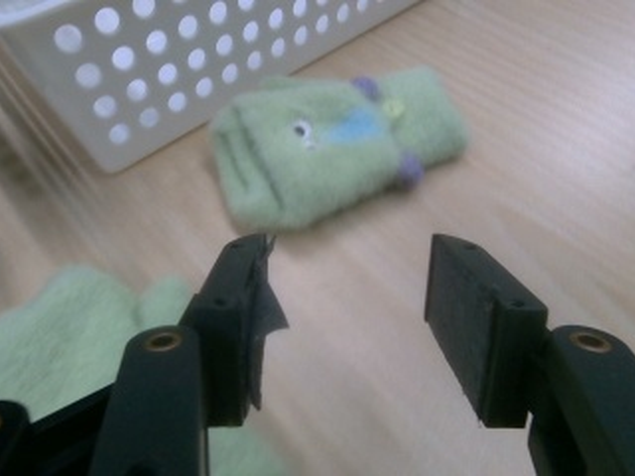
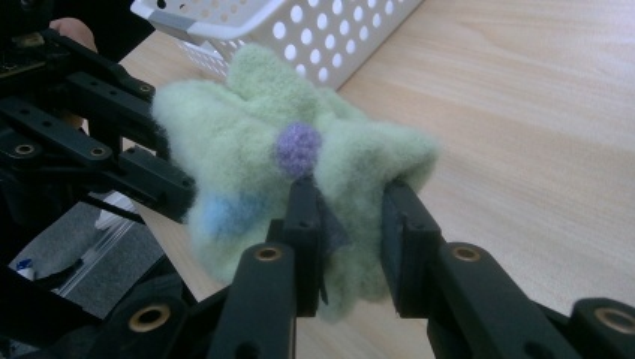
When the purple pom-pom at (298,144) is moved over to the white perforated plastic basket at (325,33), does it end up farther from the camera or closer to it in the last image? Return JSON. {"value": "farther"}
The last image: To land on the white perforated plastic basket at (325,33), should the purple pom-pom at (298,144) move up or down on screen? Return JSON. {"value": "up"}
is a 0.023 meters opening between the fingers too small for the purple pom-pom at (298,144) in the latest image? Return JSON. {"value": false}
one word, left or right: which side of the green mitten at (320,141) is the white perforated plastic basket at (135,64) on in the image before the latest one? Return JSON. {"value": "left"}
